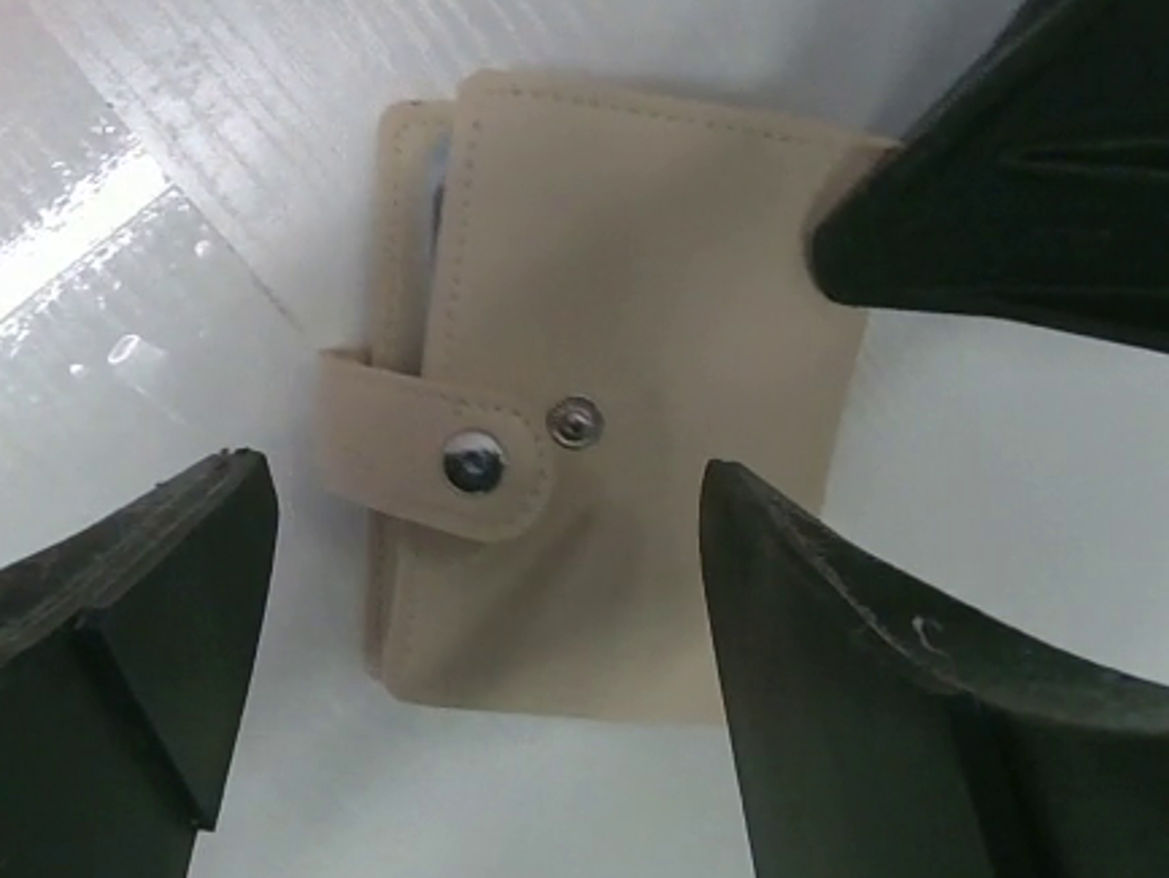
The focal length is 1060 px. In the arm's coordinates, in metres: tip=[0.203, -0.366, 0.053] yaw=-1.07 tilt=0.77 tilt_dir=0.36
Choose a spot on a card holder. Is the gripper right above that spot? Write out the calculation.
Card holder: pixel (616, 325)
Where the gripper would land: (465, 446)
Gap right in the picture ≈ 0.024 m
Gap up in the picture ≈ 0.019 m
Picture right, in the arm's axes = (cos(yaw), sin(yaw)) = (cos(-1.07), sin(-1.07)) = (0.480, -0.877)
Picture up, in the arm's axes = (-sin(yaw), cos(yaw)) = (0.877, 0.480)
Move = gap right * picture right + gap up * picture up = 0.024 * (0.480, -0.877) + 0.019 * (0.877, 0.480) = (0.028, -0.012) m
Goal = tip + move = (0.203, -0.366) + (0.028, -0.012) = (0.231, -0.378) m
Length of the move = sqrt(0.028^2 + (-0.012)^2) = 0.030 m
Lined up (within 0.02 m)? 0.030 >= 0.02, so no
